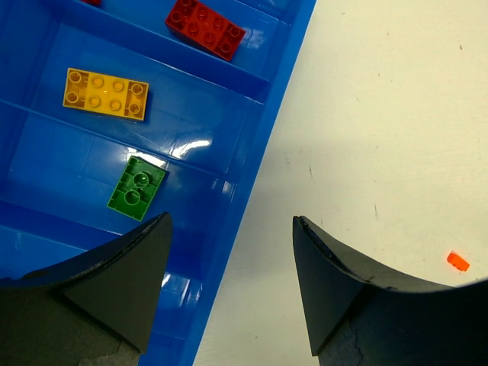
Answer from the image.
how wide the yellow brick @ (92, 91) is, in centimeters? 3.1
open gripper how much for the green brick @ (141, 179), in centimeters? 3.2
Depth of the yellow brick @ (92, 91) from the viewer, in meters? 0.242
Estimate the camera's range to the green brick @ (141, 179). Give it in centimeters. 25.6
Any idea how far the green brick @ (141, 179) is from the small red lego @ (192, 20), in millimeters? 143
